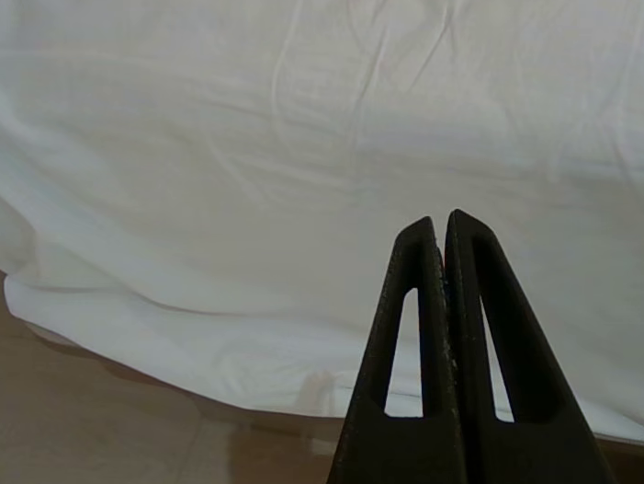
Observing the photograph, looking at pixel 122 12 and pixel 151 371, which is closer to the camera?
pixel 122 12

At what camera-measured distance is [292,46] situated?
13.64 inches

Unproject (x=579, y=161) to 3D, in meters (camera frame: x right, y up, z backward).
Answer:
(0.136, 0.042, -0.306)

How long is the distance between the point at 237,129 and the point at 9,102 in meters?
0.160

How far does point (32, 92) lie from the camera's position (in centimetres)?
40.1

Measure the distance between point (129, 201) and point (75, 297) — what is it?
0.447ft

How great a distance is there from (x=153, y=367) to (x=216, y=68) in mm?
252

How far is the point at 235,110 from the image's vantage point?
0.353 meters

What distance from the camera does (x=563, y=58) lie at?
1.027 ft

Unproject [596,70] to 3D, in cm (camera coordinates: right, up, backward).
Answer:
(14.6, 9.1, -30.7)

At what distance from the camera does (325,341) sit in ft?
1.554

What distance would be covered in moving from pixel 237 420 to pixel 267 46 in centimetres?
56.7

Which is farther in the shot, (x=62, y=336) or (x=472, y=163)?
(x=62, y=336)

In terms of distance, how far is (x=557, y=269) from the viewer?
352 mm

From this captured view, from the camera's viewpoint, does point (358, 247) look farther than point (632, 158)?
Yes

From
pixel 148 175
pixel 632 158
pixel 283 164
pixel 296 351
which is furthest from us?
pixel 296 351

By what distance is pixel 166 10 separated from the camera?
1.216ft

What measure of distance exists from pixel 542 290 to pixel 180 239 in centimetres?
25.2

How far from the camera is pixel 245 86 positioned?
34.8 centimetres

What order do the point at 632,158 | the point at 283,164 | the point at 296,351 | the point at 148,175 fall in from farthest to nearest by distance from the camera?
the point at 296,351 > the point at 148,175 > the point at 283,164 > the point at 632,158

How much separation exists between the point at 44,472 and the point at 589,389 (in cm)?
67.0

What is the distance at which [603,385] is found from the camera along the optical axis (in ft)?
1.330

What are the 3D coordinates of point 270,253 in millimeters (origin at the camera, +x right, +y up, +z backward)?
(-34, -8, -421)
